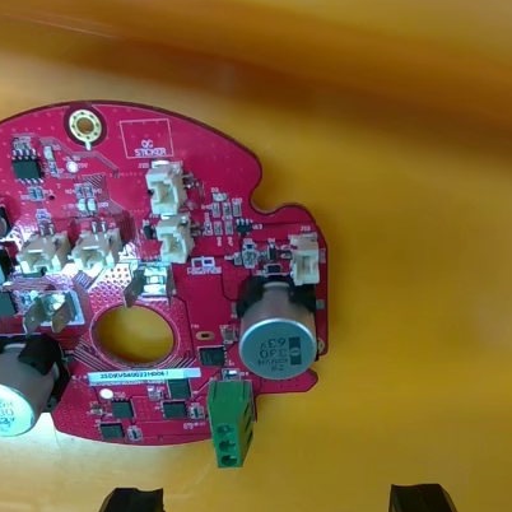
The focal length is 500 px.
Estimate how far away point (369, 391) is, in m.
0.134
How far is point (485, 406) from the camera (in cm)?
13.6
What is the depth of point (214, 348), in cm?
12.1
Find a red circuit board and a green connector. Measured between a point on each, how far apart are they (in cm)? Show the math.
Red circuit board: pixel (219, 180), depth ≈ 10.0 cm
Green connector: pixel (231, 412), depth ≈ 11.8 cm
Difference in the image plane ≈ 5.2 cm
Depth difference = 11.8 - 10.0 = 1.8 cm
Distance = sqrt(difference in the image plane^2 + depth difference^2) = sqrt(5.2^2 + 1.8^2) = 5.5 cm
